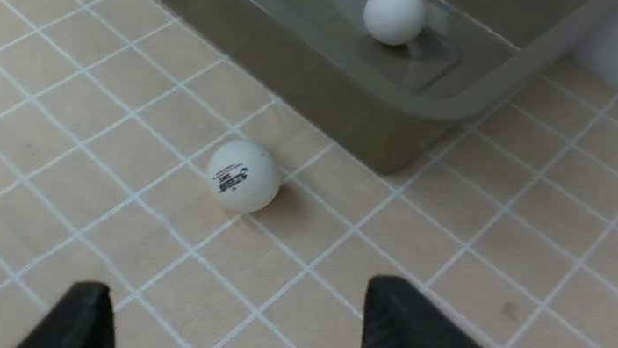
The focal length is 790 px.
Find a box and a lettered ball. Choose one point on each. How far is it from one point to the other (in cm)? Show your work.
Box: pixel (269, 55), depth ≈ 47.6 cm
Lettered ball: pixel (242, 177), depth ≈ 42.1 cm
Gap in the image plane ≈ 7.2 cm
Depth gap = 47.6 − 42.1 = 5.5 cm
Total distance = √(gap in the image plane² + depth gap²) = √(7.2² + 5.5²) = 9.1 cm
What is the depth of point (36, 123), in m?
0.48
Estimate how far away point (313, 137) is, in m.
0.49
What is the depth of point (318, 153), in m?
0.48
